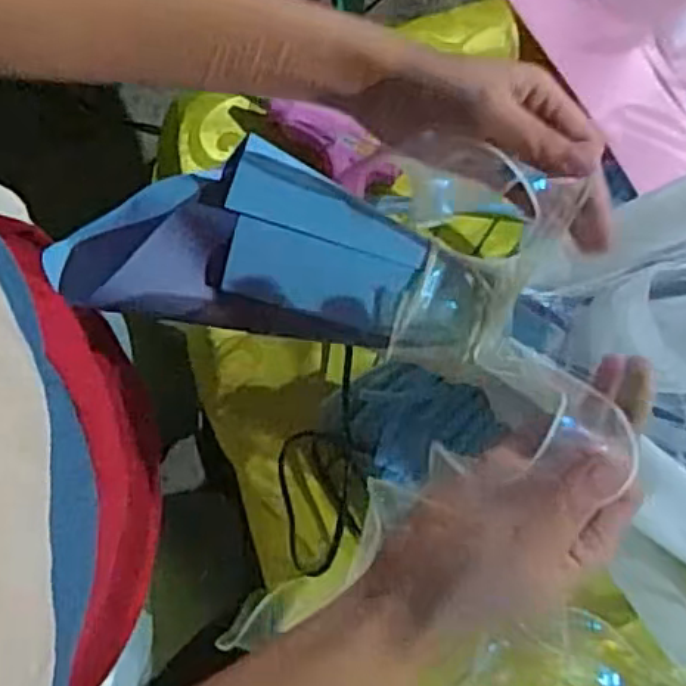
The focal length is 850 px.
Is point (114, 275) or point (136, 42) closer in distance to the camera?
point (136, 42)

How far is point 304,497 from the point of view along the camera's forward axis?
0.544 meters

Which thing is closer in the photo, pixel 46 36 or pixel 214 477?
pixel 46 36

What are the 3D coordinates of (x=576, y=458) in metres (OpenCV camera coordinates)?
(0.092, 0.045, 0.346)

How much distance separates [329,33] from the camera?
0.378m

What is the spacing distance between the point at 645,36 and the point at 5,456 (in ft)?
1.674

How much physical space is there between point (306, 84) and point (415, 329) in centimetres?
14.6

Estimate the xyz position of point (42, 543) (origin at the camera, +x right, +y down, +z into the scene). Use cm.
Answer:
(-10.2, 6.7, 28.6)

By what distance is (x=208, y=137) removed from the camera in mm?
590

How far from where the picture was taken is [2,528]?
0.858ft

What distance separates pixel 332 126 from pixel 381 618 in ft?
1.082

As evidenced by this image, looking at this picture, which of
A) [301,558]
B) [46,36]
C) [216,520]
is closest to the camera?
[46,36]

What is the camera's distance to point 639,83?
1.876ft

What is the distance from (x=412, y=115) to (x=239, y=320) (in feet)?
0.503

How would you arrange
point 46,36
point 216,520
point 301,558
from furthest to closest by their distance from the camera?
point 216,520 → point 301,558 → point 46,36

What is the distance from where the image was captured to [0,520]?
0.261m

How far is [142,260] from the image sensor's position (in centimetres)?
45.3

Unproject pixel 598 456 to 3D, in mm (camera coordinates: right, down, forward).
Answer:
(99, 43, 341)

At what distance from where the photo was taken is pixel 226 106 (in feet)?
1.925

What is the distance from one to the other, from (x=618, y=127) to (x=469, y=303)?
7.90 inches

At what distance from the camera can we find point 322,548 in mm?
537

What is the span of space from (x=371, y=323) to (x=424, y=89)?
133 mm
